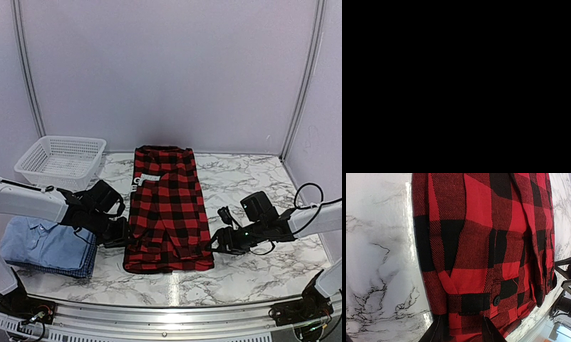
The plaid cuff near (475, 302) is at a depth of 9 cm.
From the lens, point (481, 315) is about 10 cm away.
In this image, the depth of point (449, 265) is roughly 9 cm.
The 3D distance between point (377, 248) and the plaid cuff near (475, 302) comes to 9 cm.
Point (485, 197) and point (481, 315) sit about 10 cm from each other.
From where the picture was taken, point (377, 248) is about 7 cm away.
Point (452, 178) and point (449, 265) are 6 cm apart.
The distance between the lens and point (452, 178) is 7 cm.
